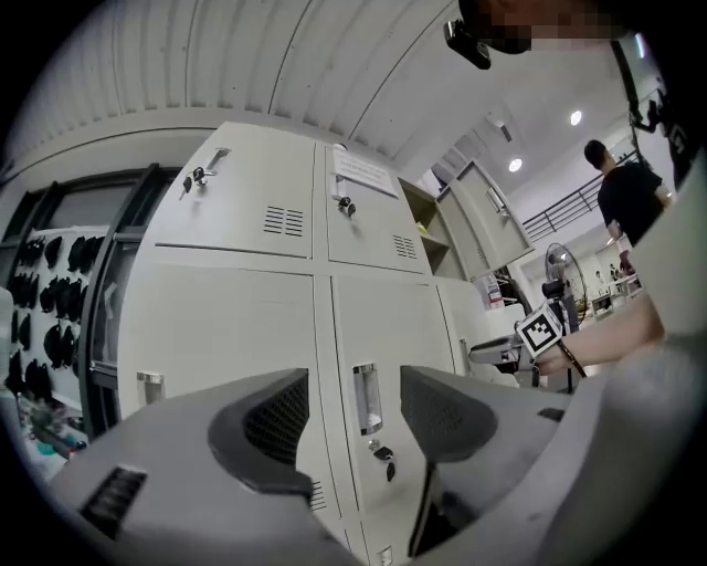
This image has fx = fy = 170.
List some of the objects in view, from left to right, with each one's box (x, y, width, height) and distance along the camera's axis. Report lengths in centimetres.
white metal locker: [150, 123, 165, 135]; 26.6 cm
white metal locker: [325, 148, 104, 125]; 39.0 cm
white metal locker: [333, 277, 120, 287]; 28.9 cm
white paper sheet: [333, 147, 66, 51]; 44.0 cm

